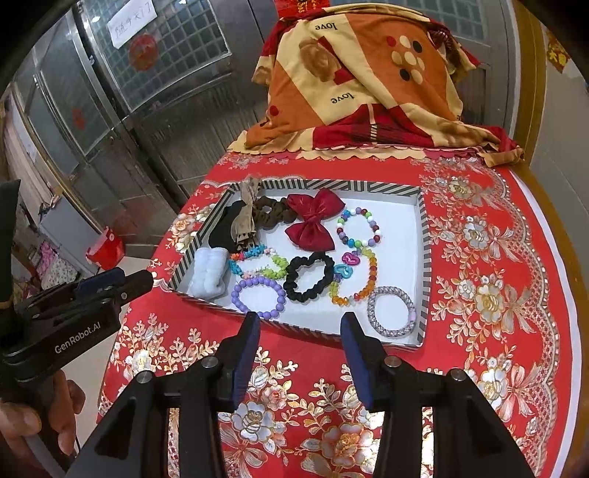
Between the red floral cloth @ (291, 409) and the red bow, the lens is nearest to the red floral cloth.
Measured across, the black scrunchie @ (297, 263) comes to 7 centimetres.
